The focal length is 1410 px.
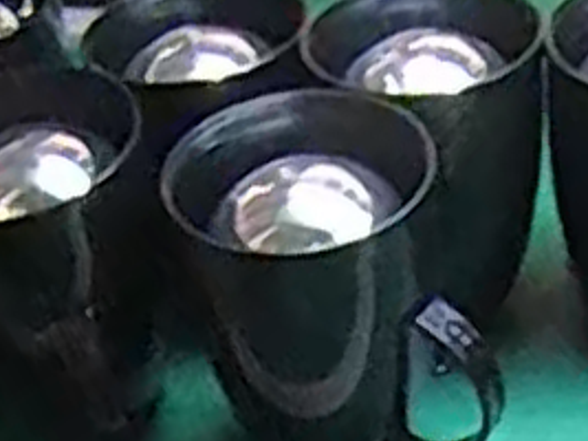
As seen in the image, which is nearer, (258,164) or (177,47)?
(258,164)

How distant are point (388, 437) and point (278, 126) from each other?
0.586 feet

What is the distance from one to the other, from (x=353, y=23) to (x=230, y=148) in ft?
0.431

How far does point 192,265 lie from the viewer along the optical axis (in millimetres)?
756

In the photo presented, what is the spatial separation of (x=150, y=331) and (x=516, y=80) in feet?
0.801

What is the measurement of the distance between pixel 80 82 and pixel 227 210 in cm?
16.2

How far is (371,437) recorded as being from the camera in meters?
0.755

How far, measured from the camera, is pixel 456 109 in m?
0.723

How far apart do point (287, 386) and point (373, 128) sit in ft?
0.474

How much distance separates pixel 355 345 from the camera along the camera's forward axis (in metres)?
0.718

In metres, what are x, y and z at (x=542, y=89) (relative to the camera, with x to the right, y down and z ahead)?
(0.130, -0.069, 0.738)

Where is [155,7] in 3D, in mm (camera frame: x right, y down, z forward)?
(-83, -127, 840)

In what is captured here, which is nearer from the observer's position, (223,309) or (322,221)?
(322,221)

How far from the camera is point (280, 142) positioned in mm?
718

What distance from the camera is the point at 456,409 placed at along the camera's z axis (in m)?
0.754

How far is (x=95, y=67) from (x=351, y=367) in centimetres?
22.7

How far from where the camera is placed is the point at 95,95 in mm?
806

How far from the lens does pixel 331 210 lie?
27.62 inches

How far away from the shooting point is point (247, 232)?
68.2cm

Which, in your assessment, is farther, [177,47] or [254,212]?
[177,47]

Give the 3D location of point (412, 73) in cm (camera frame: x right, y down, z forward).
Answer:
(6.6, -8.1, 77.6)
